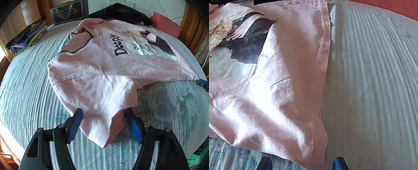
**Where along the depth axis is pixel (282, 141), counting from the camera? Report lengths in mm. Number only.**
120

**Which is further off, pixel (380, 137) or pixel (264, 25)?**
pixel (264, 25)

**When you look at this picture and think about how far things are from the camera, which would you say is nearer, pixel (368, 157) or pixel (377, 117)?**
pixel (368, 157)

